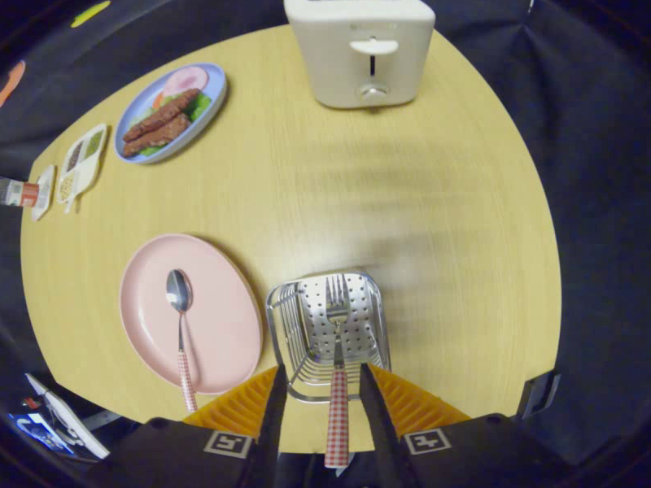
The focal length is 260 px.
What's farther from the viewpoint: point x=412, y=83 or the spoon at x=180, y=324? Ranking point x=412, y=83 and the spoon at x=180, y=324 by depth, the farther comes out as the spoon at x=180, y=324.
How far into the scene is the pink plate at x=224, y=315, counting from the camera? The distance from the camera to the pink plate at x=224, y=315 comes out to 11 inches.
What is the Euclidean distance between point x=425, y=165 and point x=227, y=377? Straight-line distance, point x=425, y=165 to point x=227, y=377: 14 inches.
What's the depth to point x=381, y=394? The distance from the camera to point x=381, y=394 comes out to 4 inches.
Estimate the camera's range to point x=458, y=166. Point x=458, y=166 appears at a camera distance of 10 inches.
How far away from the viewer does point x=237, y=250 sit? In this image, the depth of point x=237, y=250 is roughly 11 inches.
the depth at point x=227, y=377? From the look of it, point x=227, y=377 is 10 inches from the camera.
